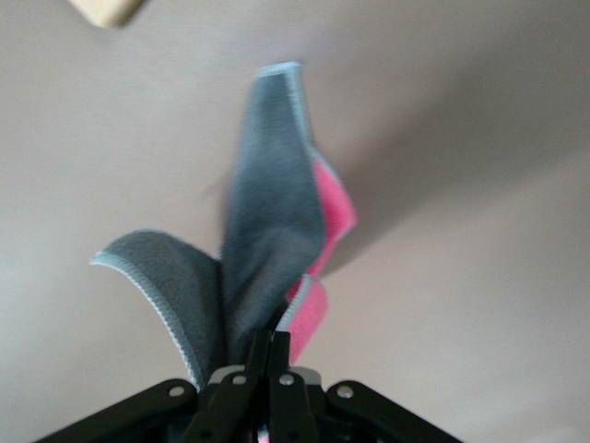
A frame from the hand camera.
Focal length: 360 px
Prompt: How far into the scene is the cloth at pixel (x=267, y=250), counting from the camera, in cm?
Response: approx. 22.1cm

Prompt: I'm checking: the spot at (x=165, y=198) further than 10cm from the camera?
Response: yes

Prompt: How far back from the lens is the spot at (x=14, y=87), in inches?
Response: approx. 9.4in

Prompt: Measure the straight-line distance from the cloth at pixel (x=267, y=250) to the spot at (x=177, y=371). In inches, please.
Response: approx. 8.2in

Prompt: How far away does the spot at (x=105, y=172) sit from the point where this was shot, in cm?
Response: approx. 26.1cm

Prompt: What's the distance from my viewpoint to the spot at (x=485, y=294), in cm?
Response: approx. 29.4cm

